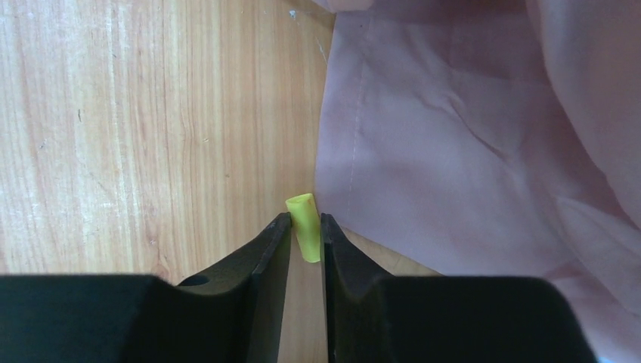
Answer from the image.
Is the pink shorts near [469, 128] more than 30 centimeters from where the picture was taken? No.
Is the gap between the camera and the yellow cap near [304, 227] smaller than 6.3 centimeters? No.
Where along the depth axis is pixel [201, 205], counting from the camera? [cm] 14 centimeters.
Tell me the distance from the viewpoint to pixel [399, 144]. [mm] 157 millimeters.
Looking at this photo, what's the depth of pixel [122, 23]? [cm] 12 centimeters.
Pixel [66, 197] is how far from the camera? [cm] 13 centimeters.
